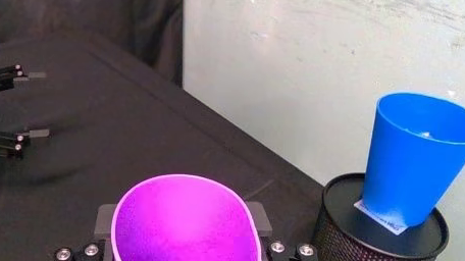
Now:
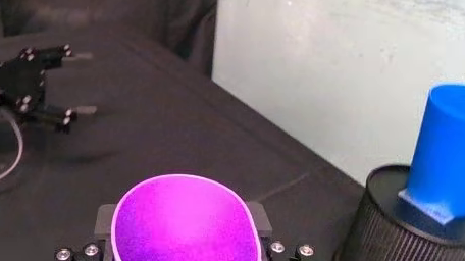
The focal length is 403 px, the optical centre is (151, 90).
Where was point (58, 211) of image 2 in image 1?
[16, 239]
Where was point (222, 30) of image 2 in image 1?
[190, 29]
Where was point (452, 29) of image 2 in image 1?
[408, 23]
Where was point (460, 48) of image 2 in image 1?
[417, 42]
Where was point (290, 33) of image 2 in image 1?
[255, 30]
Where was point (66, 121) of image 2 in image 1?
[18, 147]
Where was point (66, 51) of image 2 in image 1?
[18, 71]
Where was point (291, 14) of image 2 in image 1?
[255, 12]
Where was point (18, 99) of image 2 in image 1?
out of view
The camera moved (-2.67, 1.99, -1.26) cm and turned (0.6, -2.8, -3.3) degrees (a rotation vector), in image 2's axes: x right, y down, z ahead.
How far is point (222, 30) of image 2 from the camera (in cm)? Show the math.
In image 1: (190, 29)
Lens distortion: small
Without the rotation = (190, 29) rotated by (-0.6, 2.8, 3.3) degrees = (213, 36)
Parallax in x = 213 - 222 = -9 px, too small to triangulate
Estimated depth: about 107.8 cm
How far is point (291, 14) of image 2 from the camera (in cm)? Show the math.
In image 1: (255, 12)
Lens distortion: small
Without the rotation = (255, 12) rotated by (-0.6, 2.8, 3.3) degrees = (280, 22)
Parallax in x = 280 - 291 = -11 px
Pixels from centre = 280 - 151 = 129 px
Depth = (focal length * move right - pixels from centre * move ahead) / parallax = (403 * (-2.67) - 129 * (-1.26)) / (-11) = (-1076.01 - (-162.54)) / (-11) = -913.47 / (-11) = 83.0 cm
